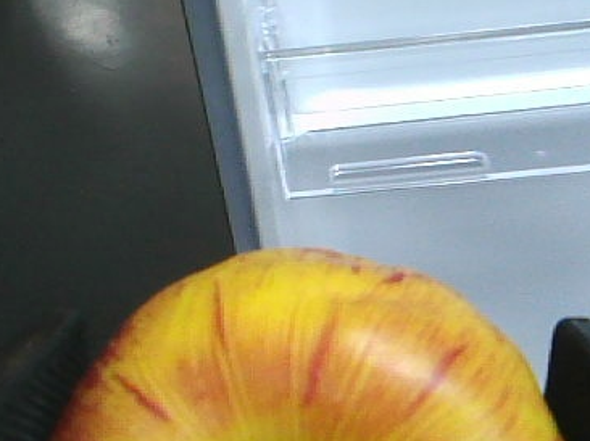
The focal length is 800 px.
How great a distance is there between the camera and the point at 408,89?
0.426m

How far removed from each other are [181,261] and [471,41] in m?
1.566

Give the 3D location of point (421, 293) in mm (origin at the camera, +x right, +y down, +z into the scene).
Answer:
(15, 9, 96)

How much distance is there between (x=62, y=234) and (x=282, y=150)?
1.745 metres

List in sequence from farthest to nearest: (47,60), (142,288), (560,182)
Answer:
1. (47,60)
2. (142,288)
3. (560,182)

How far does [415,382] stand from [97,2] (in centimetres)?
327.3

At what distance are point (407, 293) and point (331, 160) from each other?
0.326 metres

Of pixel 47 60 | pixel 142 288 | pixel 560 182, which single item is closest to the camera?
pixel 560 182

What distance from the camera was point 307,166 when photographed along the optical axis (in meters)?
0.416

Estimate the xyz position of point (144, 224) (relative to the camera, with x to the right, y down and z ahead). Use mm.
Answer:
(-381, 9, 2051)

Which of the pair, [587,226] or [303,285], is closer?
[303,285]

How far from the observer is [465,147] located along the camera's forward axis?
1.375 feet

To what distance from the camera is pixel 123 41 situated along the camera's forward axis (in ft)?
9.376

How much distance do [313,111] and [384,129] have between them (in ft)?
0.129

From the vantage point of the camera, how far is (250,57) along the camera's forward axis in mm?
406

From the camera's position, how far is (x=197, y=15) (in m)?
0.421

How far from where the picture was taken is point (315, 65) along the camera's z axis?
16.25 inches

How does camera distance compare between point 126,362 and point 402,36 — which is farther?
point 402,36

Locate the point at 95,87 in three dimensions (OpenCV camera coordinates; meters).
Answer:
(-0.648, -0.436, 2.620)

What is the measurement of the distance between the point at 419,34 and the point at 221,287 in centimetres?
36.9

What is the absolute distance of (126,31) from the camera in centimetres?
291.1

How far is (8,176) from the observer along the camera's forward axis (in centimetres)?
229.9

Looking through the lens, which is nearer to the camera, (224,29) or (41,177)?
(224,29)
